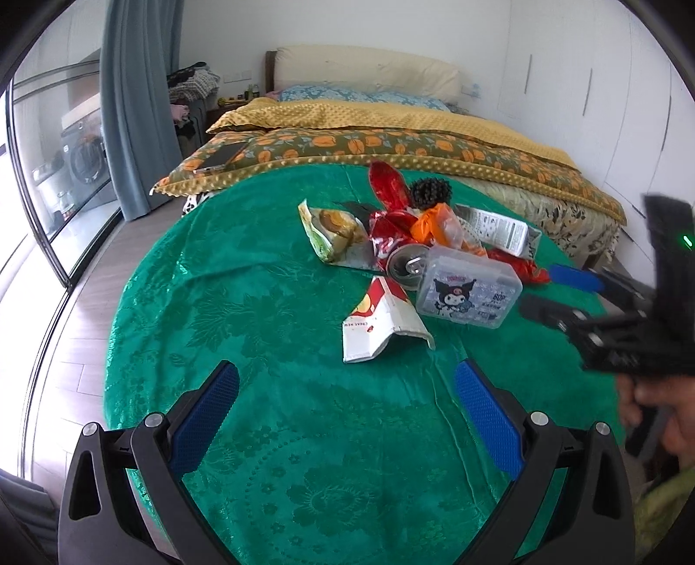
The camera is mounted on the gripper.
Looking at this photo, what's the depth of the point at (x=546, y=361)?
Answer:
0.207 meters
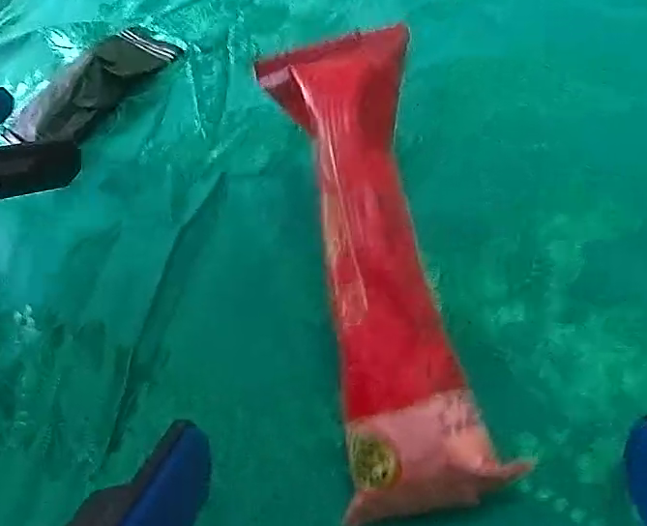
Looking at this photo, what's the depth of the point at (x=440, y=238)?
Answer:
0.157 meters
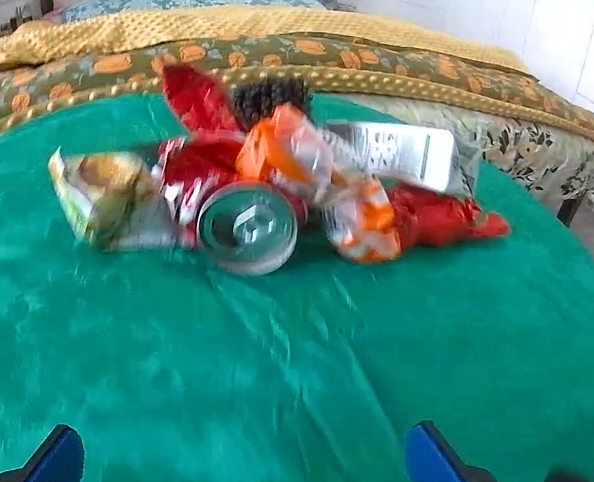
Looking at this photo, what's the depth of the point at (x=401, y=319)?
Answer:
0.209 meters
